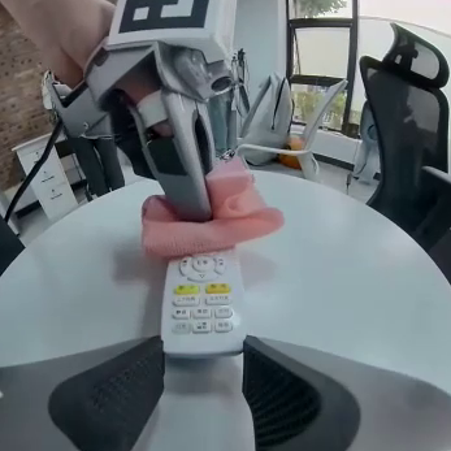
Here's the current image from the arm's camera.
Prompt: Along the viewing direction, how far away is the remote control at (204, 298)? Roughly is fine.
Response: approximately 0.12 metres

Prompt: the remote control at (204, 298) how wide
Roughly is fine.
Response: approximately 0.05 metres

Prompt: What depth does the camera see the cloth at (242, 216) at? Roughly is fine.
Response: approximately 0.15 metres

